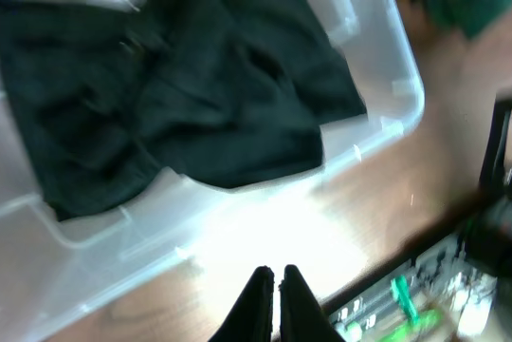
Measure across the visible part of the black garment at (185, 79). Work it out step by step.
Real size ≈ 31.8 cm
Opposite edges: (13, 113), (335, 51)
Apparent size = √((335 − 13)² + (113 − 51)²) = 328 px
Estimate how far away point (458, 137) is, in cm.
42.8
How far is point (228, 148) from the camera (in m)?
0.281
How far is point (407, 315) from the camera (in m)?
0.466
